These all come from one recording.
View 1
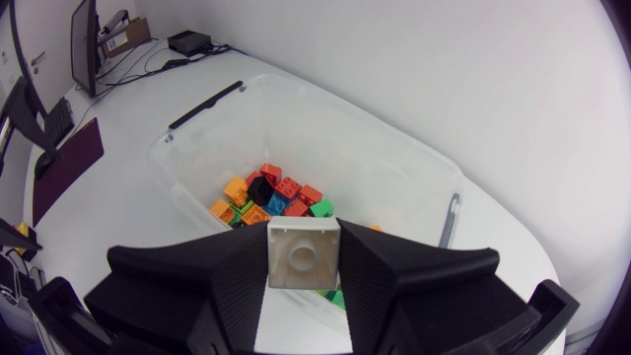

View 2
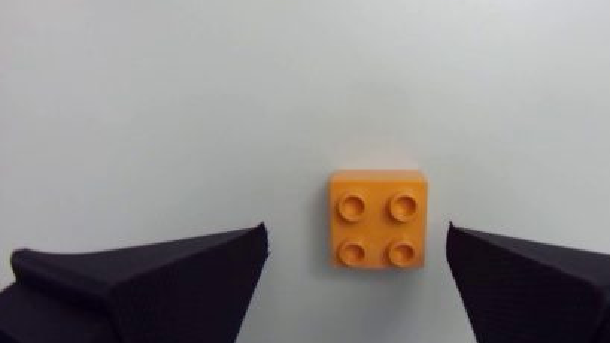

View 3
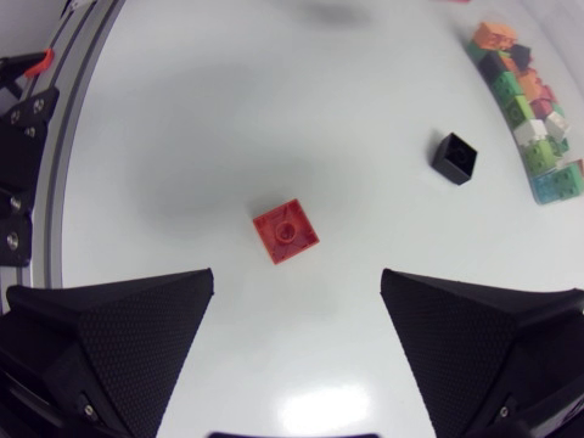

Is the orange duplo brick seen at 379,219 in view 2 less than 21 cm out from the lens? yes
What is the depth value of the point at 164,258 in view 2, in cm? 6.9 cm
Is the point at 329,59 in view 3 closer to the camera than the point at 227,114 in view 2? no
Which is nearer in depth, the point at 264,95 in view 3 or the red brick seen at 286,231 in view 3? the red brick seen at 286,231 in view 3
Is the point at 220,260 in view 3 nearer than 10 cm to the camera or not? no
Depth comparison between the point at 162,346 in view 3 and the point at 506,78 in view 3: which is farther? the point at 506,78 in view 3
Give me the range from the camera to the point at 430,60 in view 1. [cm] 36.1 cm
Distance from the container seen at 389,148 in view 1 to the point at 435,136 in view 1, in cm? 30.4 cm
